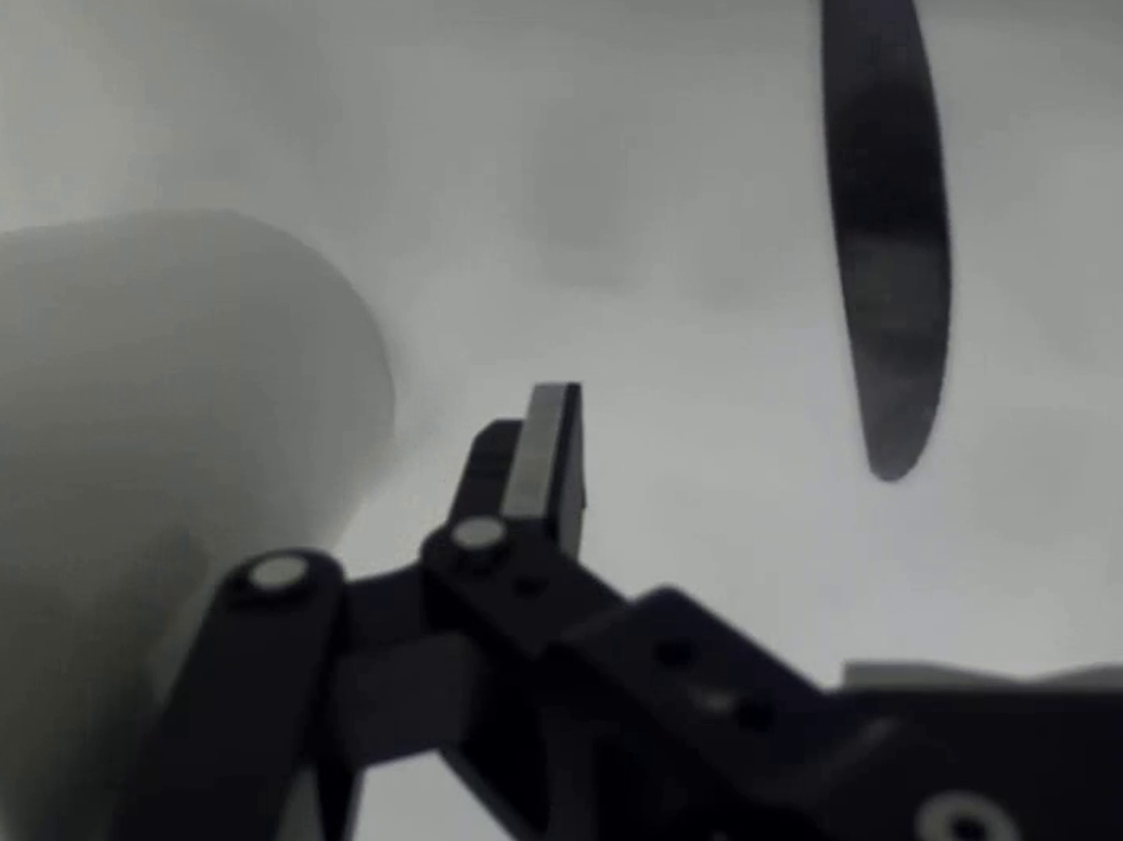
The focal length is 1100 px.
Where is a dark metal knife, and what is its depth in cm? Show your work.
Location: (886, 172)
Edges: (824, 99), (931, 89)
Size in pixels = √((931 − 824)² + (99 − 89)²) = 107 px
Actual size ≈ 1.6 cm
Depth = focal length × actual size / size in pixels = 1100 × 1.6 / 107 = 16.4 cm
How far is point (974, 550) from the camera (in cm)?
18.1
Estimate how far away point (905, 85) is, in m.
0.161
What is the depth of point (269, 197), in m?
0.180
